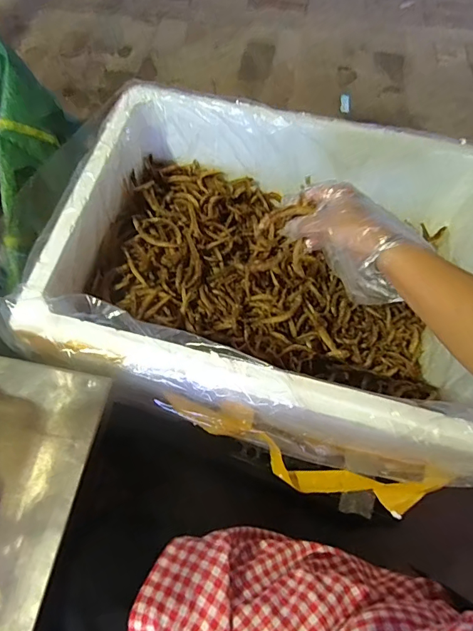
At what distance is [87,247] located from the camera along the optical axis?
1.997 feet

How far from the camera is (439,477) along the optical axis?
1.764 ft

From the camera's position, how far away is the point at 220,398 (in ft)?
1.597

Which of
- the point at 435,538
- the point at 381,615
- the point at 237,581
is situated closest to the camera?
the point at 381,615

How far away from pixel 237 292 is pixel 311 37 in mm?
1604

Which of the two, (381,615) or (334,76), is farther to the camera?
(334,76)

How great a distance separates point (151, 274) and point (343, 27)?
5.528 ft

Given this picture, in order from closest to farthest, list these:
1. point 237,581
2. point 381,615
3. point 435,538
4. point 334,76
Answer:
point 381,615 < point 237,581 < point 435,538 < point 334,76

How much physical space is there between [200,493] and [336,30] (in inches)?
72.99

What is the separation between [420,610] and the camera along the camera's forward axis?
1.308 feet

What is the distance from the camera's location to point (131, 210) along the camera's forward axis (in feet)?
2.355

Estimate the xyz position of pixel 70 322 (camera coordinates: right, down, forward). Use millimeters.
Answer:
(-199, 8, 504)

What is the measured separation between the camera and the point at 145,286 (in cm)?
66.0

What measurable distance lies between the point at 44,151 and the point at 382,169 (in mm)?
602

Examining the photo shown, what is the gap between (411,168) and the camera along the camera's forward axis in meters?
0.693

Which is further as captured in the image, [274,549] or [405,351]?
[405,351]

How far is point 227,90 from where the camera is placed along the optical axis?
1.461 metres

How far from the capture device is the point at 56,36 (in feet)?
5.113

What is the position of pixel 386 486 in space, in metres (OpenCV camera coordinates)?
(0.186, 0.215, 0.563)

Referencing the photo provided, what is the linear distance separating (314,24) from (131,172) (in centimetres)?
162.2

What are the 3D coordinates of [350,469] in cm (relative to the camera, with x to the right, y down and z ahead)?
(14.5, 19.9, 57.5)

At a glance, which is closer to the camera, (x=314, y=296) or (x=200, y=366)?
(x=200, y=366)

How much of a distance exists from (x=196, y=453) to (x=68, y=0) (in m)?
1.853
